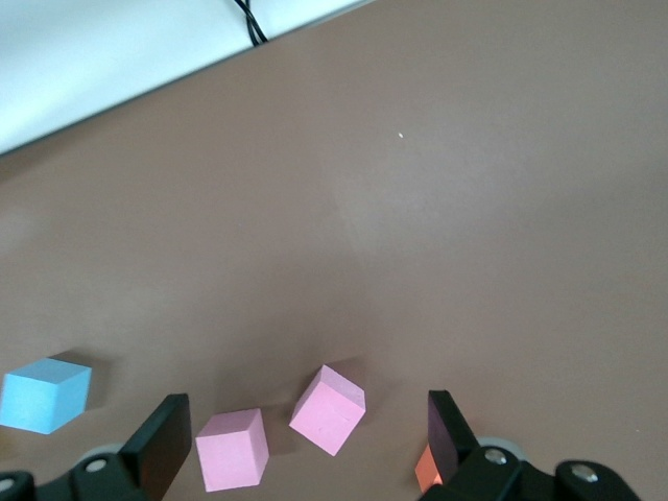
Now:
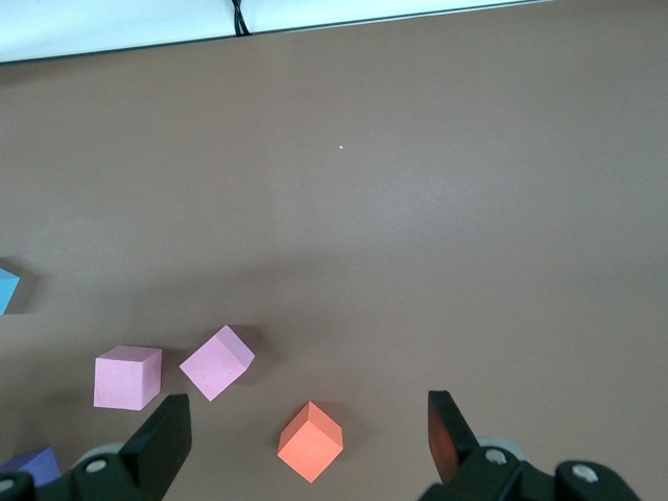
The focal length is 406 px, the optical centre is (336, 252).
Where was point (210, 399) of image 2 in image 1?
[333, 453]
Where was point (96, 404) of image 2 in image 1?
[209, 489]
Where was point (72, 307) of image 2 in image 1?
[153, 386]
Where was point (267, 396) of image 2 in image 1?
[389, 432]
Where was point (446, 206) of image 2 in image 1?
[536, 169]
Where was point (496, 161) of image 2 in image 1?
[580, 103]
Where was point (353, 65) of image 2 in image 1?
[390, 41]
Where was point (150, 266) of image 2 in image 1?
[225, 321]
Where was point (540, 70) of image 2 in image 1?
out of view
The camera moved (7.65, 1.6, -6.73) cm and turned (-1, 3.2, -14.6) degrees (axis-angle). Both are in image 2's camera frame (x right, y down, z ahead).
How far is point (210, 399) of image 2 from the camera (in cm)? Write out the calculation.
Same point in image 1: (333, 453)
Lens distortion: small
Without the rotation = (333, 453) rotated by (1, -3.2, 14.6) degrees = (261, 435)
Disparity in x = 261 - 210 = 51 px
Pixels from centre = 261 - 336 = -75 px
Depth = (focal length · move right - pixels from centre · move ahead) / disparity = (406 · 7.65 - (-75) · (-6.73)) / 51 = (3105.9 - 504.75) / 51 = 2601.15 / 51 = 51.0 cm
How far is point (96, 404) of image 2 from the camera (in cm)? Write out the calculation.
Same point in image 1: (209, 489)
Lens distortion: small
Without the rotation = (209, 489) rotated by (1, -3.2, 14.6) degrees = (129, 442)
Disparity in y = 442 - 404 = 38 px
Pixels from centre = 442 - 252 = 190 px
Depth = (focal length · move down - pixels from centre · move ahead) / disparity = (406 · 1.6 - 190 · (-6.73)) / 38 = (649.6 - (-1278.7)) / 38 = 1928.3 / 38 = 50.7 cm
